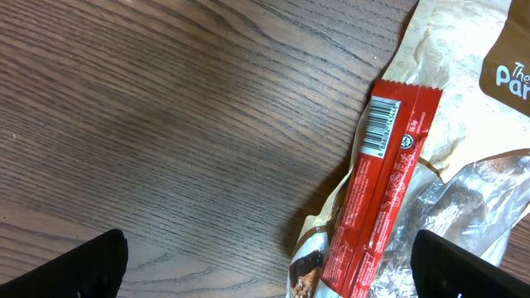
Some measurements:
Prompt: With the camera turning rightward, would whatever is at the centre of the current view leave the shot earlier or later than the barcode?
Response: earlier

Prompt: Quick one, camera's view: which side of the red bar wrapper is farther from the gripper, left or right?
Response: right

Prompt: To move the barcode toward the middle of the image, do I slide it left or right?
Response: left

